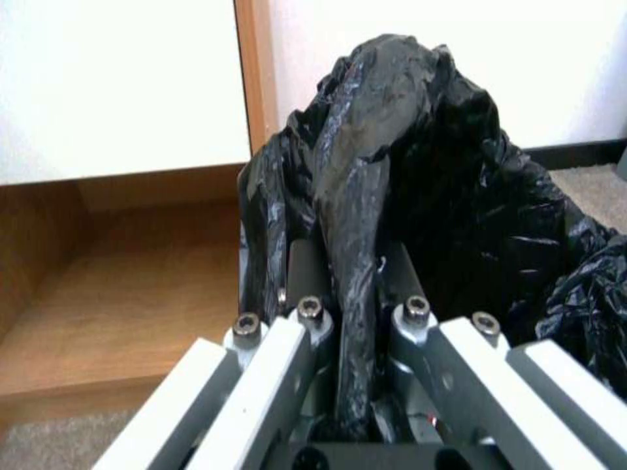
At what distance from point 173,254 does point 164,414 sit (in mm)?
498

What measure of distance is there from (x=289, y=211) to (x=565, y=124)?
0.87 metres

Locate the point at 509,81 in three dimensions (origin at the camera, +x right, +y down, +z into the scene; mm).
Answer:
(424, -243, 674)

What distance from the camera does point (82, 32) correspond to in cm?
20.8

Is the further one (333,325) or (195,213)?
(195,213)

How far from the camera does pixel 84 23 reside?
0.21 meters

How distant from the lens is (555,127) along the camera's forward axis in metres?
0.74

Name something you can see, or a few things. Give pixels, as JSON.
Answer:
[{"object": "crinkled black bag", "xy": [418, 169]}]

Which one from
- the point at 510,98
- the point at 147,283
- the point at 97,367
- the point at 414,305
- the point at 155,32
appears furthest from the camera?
the point at 510,98

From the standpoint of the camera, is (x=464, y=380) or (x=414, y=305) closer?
(x=464, y=380)

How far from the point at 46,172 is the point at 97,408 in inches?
11.06

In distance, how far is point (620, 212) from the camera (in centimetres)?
67.2

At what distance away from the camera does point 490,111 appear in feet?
0.50

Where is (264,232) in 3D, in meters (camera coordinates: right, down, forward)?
(-0.020, 0.000, 0.133)

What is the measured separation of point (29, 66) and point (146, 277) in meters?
0.32

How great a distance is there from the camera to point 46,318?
1.456 feet

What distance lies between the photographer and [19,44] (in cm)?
20.8

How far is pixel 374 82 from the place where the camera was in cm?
11.5
